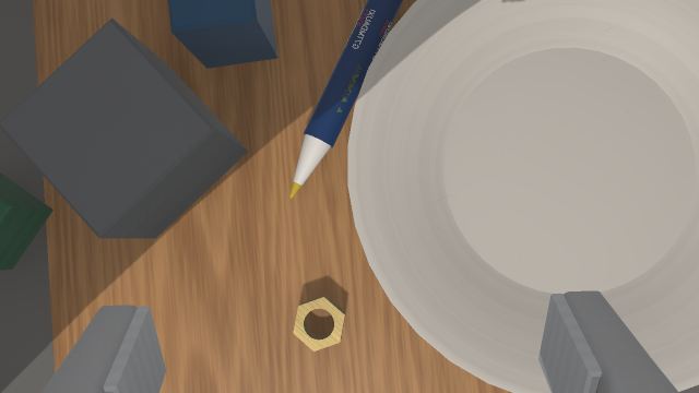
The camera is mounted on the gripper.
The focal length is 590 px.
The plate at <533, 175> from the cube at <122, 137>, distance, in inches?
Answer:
about 6.3 in
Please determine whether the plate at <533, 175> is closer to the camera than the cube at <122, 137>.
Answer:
no
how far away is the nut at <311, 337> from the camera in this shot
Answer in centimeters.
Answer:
about 23.7 cm
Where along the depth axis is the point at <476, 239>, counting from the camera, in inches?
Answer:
about 9.6 in
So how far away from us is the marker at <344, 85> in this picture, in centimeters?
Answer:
about 24.0 cm
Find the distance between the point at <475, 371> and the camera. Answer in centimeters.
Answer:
about 22.1 cm
